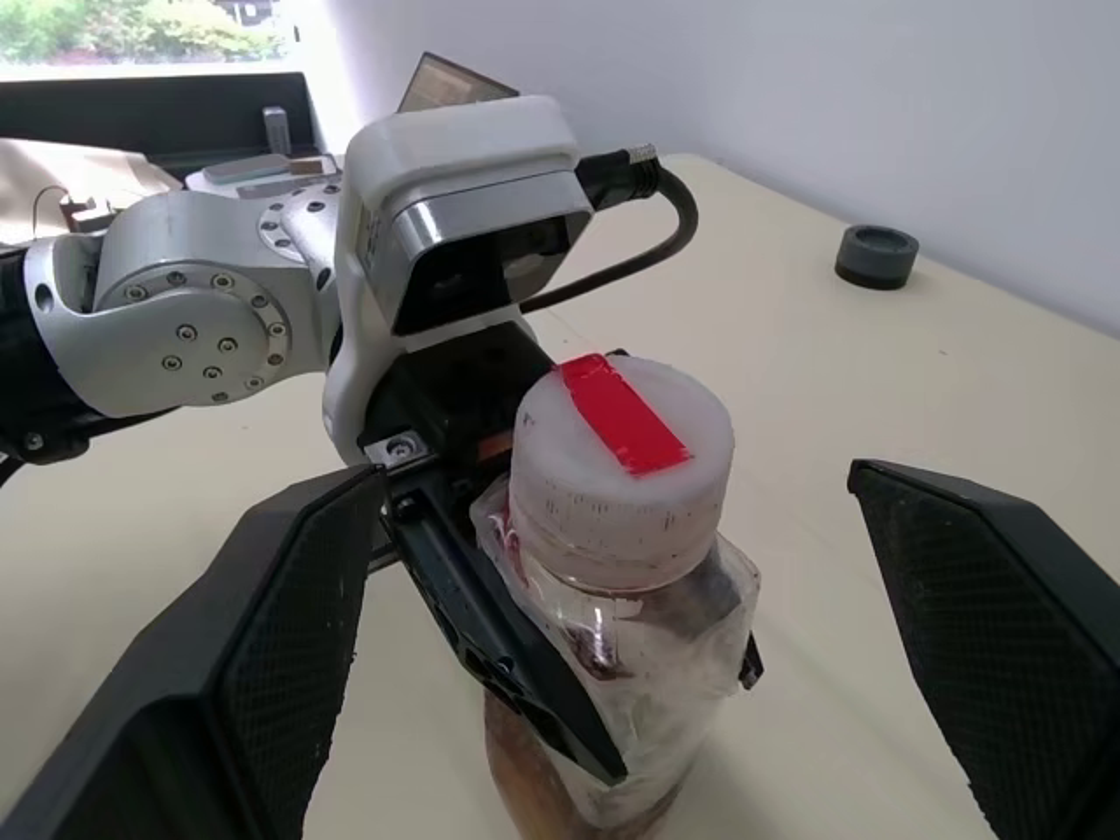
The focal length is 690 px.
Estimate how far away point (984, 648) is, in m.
0.073
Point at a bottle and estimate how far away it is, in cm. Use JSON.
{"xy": [604, 546], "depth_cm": 11.7}
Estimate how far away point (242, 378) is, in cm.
21.9
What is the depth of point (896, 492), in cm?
9.2
